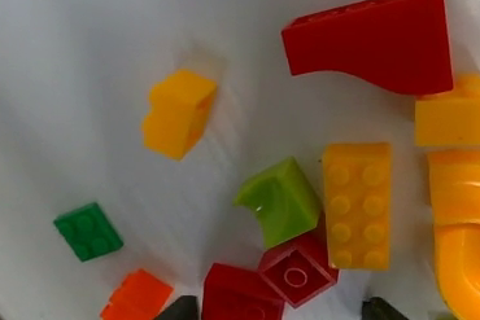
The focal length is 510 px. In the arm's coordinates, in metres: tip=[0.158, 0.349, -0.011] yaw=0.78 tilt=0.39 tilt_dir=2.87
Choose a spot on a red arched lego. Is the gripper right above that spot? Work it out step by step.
Red arched lego: pixel (387, 42)
Spot straight below the gripper: (278, 304)
Gap right in the picture ≈ 0.024 m
Gap up in the picture ≈ 0.074 m
Picture right, in the arm's axes = (cos(yaw), sin(yaw)) = (cos(0.78), sin(0.78)) = (0.711, 0.703)
Picture up, in the arm's axes = (-sin(yaw), cos(yaw)) = (-0.703, 0.711)
Move = gap right × picture right + gap up × picture up = 0.024 × (0.711, 0.703) + 0.074 × (-0.703, 0.711) = (-0.035, 0.069) m
Target = tip + move = (0.158, 0.349) + (-0.035, 0.069) = (0.123, 0.418) m
Length of the move = √((-0.035)² + 0.069²) = 0.077 m
Lined up (within 0.02 m)? 0.077 ≥ 0.02, so no
